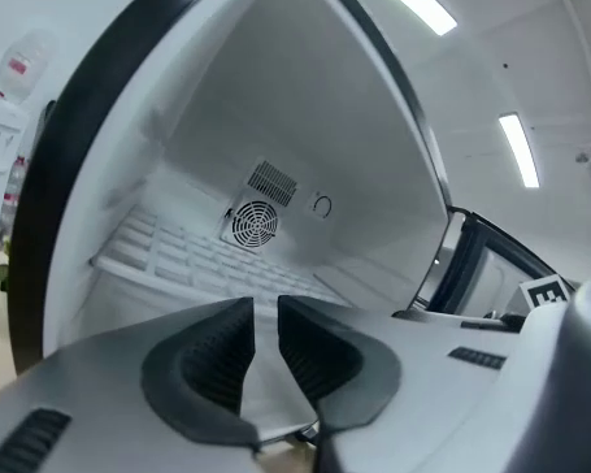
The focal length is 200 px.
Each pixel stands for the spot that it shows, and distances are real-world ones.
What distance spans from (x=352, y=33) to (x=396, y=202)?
0.266m

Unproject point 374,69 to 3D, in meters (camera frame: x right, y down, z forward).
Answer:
(0.057, -0.107, 0.099)

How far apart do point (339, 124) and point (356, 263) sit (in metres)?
0.255

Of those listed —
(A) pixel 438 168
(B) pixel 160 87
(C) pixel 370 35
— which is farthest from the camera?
(A) pixel 438 168

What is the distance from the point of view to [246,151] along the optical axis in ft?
0.864

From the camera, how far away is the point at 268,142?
0.908 feet

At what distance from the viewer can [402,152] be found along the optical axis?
178 mm

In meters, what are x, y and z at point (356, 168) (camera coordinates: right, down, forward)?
(0.090, -0.096, 0.269)

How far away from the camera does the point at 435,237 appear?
28.5cm

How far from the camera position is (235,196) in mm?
281

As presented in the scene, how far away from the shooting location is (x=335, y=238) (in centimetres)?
41.6

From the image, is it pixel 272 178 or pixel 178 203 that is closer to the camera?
pixel 178 203

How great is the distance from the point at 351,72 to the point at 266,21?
0.226 ft

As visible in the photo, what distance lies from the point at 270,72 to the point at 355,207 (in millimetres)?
313

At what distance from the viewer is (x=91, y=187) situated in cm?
4.4

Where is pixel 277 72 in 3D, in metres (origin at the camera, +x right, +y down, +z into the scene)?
(-0.012, -0.144, 0.136)

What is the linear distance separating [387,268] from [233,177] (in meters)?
0.288

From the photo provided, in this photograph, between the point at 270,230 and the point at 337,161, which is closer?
the point at 337,161

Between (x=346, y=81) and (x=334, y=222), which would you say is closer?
(x=346, y=81)

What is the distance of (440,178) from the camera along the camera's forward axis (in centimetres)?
20.3

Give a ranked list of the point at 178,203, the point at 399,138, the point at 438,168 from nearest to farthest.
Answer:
1. the point at 399,138
2. the point at 438,168
3. the point at 178,203

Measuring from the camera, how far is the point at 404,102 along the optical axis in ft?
0.399

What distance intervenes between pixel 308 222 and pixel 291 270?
0.333 feet
